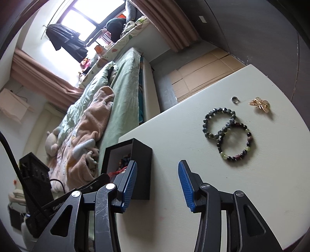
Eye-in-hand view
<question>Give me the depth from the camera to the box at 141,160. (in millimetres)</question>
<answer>The depth of the box at 141,160 is 225 millimetres.</answer>
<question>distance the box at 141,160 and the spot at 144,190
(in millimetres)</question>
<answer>distance from the box at 141,160 to the spot at 144,190 is roughly 59 millimetres</answer>
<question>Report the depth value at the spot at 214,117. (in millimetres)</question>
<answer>The estimated depth of the spot at 214,117 from the camera is 205 millimetres.</answer>
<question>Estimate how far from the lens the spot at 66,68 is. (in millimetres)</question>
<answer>Along the camera's viewing axis, the spot at 66,68 is 1492 millimetres out.</answer>
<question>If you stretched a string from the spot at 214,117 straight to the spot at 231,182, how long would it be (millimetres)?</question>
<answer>The spot at 231,182 lies at a distance from the spot at 214,117 of about 122 millimetres.</answer>
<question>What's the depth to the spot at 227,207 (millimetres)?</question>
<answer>From where the picture was taken, the spot at 227,207 is about 61 millimetres away.</answer>
